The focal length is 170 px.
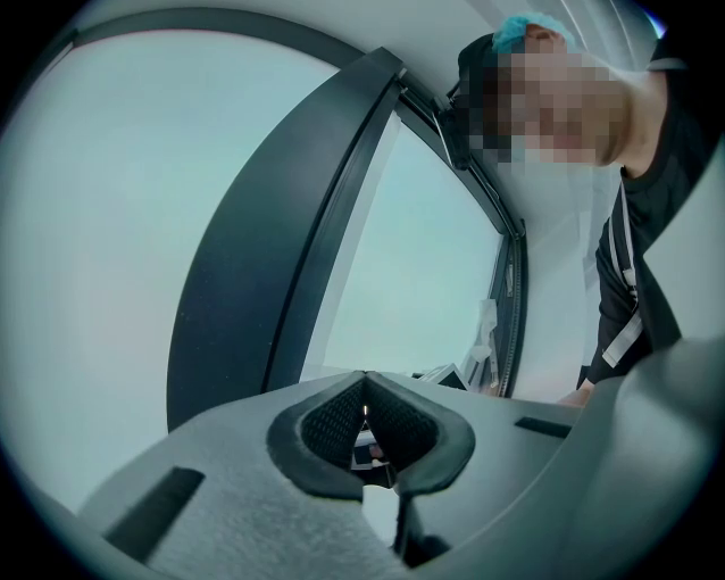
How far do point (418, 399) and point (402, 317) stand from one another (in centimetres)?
40.8

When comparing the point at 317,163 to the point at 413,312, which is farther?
the point at 413,312

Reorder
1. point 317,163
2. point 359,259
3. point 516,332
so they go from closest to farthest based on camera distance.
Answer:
1. point 317,163
2. point 359,259
3. point 516,332

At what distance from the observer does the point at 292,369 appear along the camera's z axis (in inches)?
6.23

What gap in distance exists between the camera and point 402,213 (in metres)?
0.424

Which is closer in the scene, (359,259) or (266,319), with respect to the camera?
(266,319)

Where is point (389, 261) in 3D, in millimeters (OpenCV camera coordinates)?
(67, -73, 423)

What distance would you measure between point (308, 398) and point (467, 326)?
2.458 feet

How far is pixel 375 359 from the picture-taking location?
0.444 meters

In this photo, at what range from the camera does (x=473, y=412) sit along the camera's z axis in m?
0.055

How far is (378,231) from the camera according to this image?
1.307 feet

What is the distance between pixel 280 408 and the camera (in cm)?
6.1

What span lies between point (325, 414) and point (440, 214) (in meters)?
0.577

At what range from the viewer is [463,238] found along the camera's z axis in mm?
557

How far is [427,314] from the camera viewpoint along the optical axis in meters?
0.514

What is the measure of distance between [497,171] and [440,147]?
284 millimetres

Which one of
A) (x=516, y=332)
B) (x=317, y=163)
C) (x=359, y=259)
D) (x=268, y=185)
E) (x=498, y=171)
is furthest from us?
(x=516, y=332)

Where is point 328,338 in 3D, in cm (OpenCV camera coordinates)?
(-7.5, 10.9, 37.3)

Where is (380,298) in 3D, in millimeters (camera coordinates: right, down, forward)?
(44, 21, 424)

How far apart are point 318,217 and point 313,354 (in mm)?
294

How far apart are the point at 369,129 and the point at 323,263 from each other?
0.230 metres

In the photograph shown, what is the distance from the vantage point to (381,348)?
1.468 feet

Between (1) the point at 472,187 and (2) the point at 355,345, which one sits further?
(1) the point at 472,187
